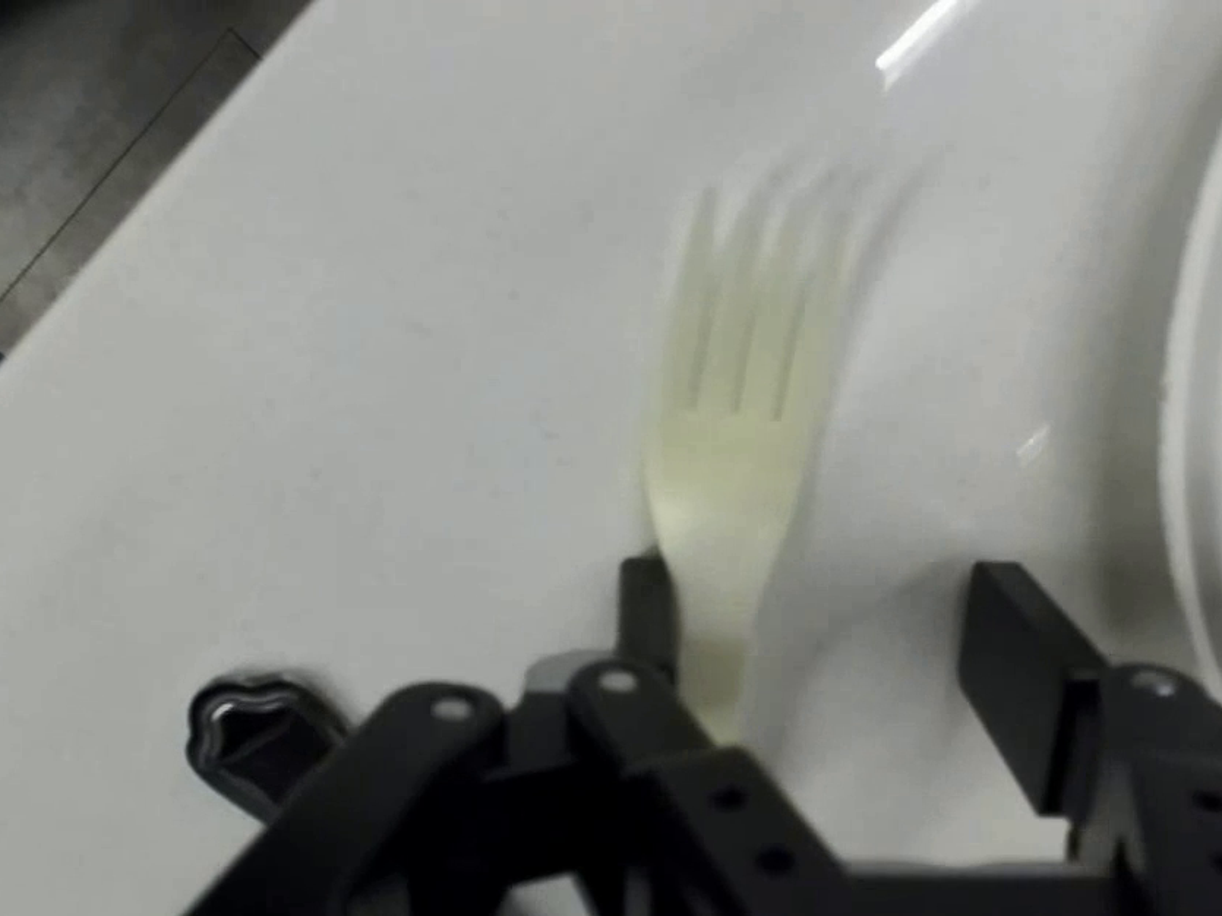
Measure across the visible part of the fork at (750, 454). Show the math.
True size ≈ 2.6 cm
Opposite edges: (647, 435), (810, 465)
Apparent size = √((810 - 647)² + (465 - 435)²) = 166 px
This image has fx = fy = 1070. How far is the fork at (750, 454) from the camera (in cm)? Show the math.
Distance from the camera = focal length · true size / apparent size = 1070 · 2.6 / 166 = 16.8 cm
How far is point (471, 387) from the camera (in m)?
0.16
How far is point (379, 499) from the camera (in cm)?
16.3
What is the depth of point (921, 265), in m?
0.16
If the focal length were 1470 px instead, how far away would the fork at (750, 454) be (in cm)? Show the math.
Distance from the camera = focal length · true size / apparent size = 1470 · 2.6 / 166 = 23.0 cm
